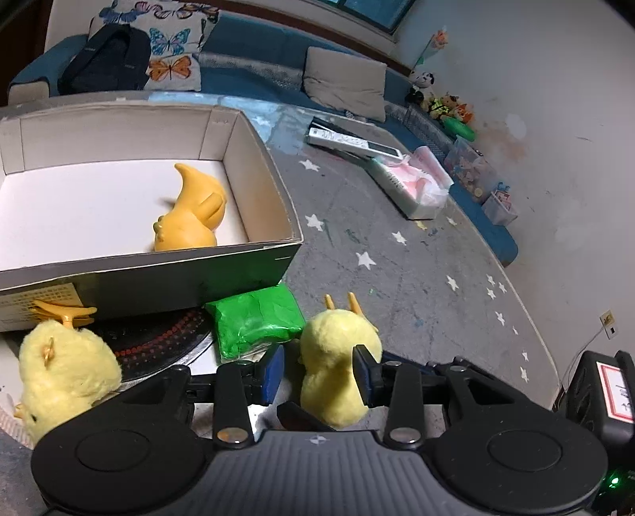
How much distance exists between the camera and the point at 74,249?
0.170 metres

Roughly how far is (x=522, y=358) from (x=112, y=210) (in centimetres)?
53.7

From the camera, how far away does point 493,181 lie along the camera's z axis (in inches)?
60.50

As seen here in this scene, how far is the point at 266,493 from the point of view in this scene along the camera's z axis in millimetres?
43

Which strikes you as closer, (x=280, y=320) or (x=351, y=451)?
(x=351, y=451)

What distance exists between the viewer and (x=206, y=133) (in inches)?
10.52

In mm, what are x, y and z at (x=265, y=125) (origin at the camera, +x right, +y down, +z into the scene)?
(-84, -242, 412)

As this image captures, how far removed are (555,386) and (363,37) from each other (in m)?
2.836

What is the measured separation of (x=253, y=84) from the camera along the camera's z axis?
1319 millimetres

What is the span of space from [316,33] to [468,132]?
1319 millimetres

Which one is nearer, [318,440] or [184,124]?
[318,440]

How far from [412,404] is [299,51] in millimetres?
1987

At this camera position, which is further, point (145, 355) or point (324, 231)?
point (324, 231)

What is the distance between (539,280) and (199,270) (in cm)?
204.8

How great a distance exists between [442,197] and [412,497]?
436mm

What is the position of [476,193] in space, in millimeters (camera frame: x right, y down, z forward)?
(988, -545, 1610)

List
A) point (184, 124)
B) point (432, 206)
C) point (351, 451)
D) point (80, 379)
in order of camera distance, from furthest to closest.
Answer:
point (432, 206) → point (184, 124) → point (80, 379) → point (351, 451)

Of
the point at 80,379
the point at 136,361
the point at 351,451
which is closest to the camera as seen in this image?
the point at 351,451

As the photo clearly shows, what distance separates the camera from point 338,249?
30.7cm

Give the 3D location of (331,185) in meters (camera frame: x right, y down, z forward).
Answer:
(0.016, -0.125, 0.378)

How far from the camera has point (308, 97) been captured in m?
1.529

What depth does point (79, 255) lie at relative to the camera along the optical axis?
0.560 ft

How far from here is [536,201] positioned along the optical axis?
1.492 m
